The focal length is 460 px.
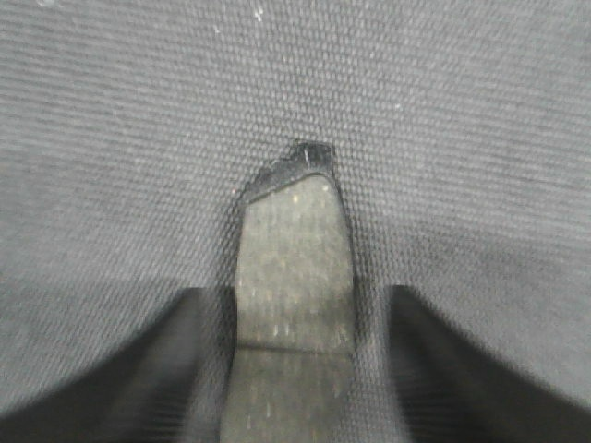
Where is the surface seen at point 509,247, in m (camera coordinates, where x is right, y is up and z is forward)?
(0.069, -0.013, 0.148)

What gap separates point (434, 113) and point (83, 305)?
12.9 cm

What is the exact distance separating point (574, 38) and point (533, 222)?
57 millimetres

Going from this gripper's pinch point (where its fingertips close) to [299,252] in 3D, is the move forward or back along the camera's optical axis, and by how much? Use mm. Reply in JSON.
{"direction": "forward", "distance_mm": 19}

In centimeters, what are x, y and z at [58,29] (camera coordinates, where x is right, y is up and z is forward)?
(-7.0, 5.3, 13.7)

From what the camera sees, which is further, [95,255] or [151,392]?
[95,255]

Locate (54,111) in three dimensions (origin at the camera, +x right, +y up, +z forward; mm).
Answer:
(-73, 29, 141)

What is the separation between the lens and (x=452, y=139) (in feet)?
0.47

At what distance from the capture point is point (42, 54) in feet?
0.45

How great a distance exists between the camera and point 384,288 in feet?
0.49

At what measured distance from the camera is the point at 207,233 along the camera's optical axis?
14.8cm

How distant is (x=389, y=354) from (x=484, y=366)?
34 mm

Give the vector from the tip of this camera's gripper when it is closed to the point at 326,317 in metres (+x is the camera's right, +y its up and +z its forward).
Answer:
(0.010, -0.004, 0.022)

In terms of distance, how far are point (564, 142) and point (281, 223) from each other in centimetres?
9.1

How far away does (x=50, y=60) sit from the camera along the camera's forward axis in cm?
13.9

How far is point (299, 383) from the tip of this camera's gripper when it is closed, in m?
0.04

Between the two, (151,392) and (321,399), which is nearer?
(151,392)

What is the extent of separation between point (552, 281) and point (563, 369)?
32 mm

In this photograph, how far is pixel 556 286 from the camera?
0.15m

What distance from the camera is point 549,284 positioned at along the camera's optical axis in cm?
15.1

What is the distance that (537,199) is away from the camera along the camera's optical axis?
0.15 meters

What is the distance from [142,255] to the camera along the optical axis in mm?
149

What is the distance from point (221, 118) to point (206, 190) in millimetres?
23

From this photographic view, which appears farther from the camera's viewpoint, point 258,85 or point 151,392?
point 258,85

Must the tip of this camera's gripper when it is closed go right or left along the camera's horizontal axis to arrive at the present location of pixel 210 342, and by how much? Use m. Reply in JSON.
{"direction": "left", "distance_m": 0.028}
